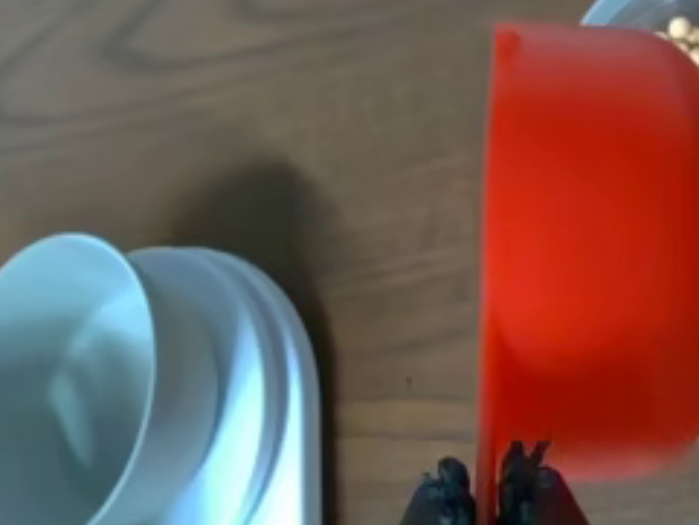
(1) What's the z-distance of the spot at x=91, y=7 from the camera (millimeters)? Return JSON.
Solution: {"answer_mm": 554}
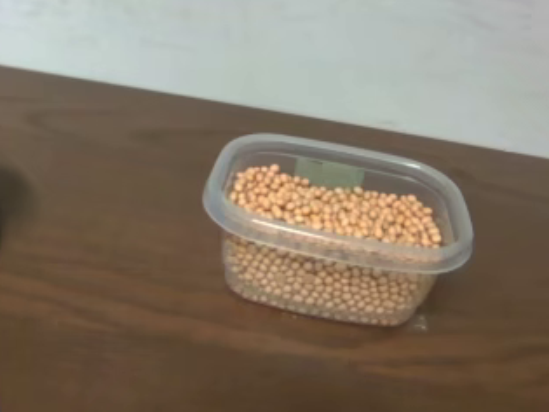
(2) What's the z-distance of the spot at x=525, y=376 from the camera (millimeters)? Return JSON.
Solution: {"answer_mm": 338}
